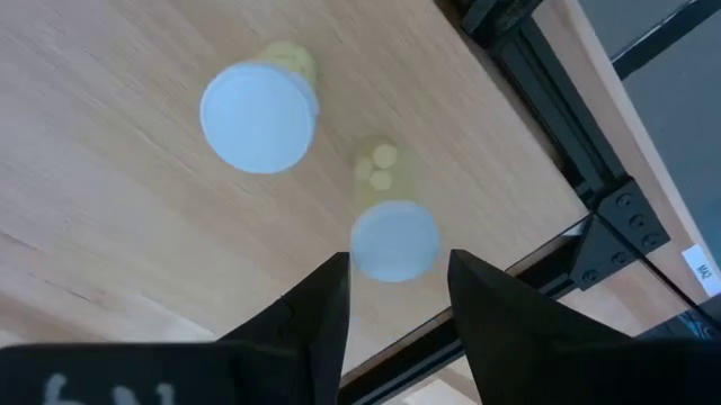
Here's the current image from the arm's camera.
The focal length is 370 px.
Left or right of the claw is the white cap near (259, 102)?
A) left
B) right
A
